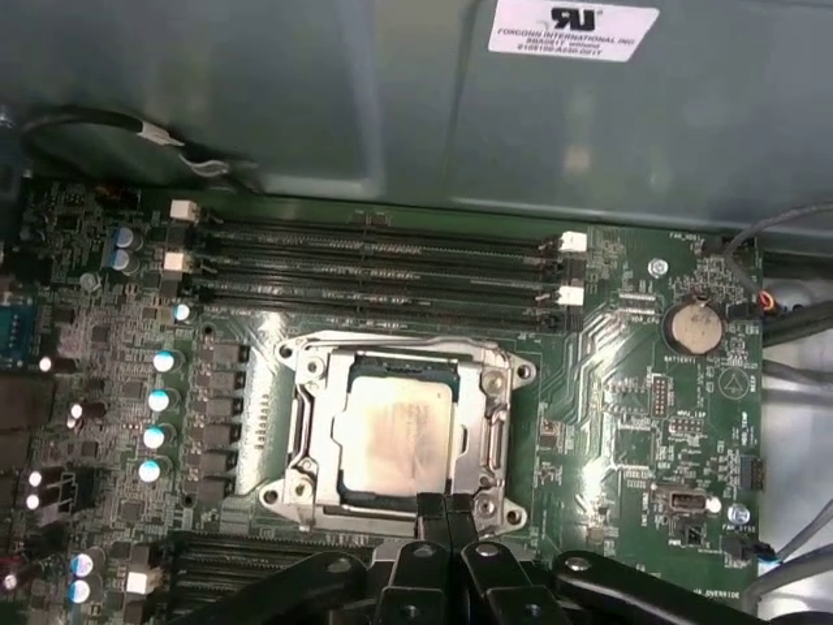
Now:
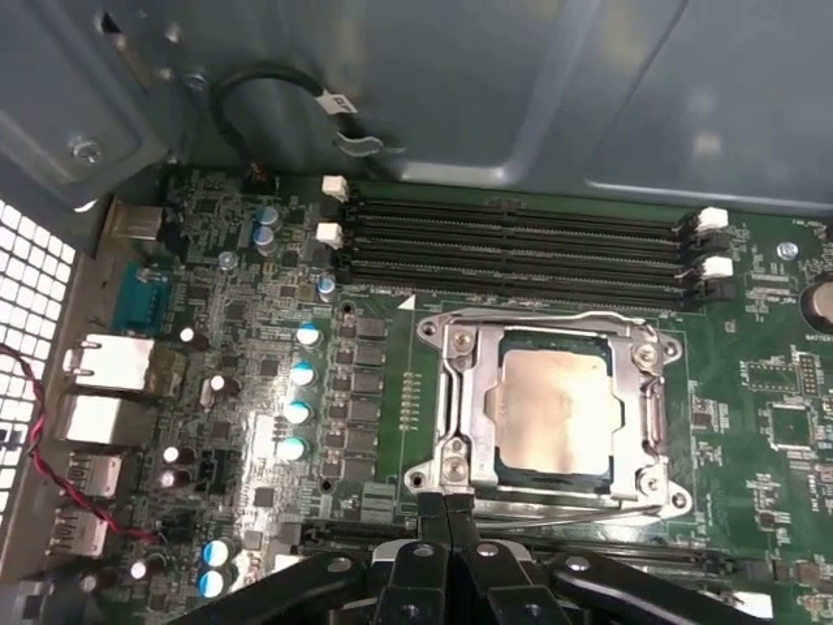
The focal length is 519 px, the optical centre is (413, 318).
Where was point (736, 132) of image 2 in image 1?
[579, 167]
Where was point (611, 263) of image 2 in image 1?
[473, 283]
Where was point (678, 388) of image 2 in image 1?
[528, 410]
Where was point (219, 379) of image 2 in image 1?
[77, 407]
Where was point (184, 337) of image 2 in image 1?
[43, 367]
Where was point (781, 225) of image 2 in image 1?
[657, 239]
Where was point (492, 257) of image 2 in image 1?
[350, 278]
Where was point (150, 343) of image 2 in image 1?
out of view
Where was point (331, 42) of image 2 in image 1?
[125, 89]
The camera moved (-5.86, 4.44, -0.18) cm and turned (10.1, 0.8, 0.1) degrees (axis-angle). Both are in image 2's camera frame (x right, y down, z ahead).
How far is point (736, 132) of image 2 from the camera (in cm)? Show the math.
Same point in image 1: (579, 167)
Lens distortion: small
With the camera's turn undone = (579, 167) rotated by (-10.1, -0.8, -0.1) degrees = (565, 262)
Shift in x = 565 - 736 = -171 px
Pixels from centre = 565 - 413 = 152 px
Depth = (focal length × move right - pixels from centre × move ahead) / shift = (519 × (-5.86) - 152 × (-0.18)) / (-171) = (-3041.34 - (-27.36)) / (-171) = -3013.98 / (-171) = 17.6 cm
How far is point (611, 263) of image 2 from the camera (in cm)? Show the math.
Same point in image 1: (473, 283)
Lens distortion: small
With the camera's turn undone = (473, 283) rotated by (-10.1, -0.8, -0.1) degrees = (466, 375)
Shift in x = 466 - 611 = -145 px
Pixels from centre = 466 - 413 = 53 px
Depth = (focal length × move right - pixels from centre × move ahead) / shift = (519 × (-5.86) - 53 × (-0.18)) / (-145) = (-3041.34 - (-9.54)) / (-145) = -3031.8 / (-145) = 20.9 cm
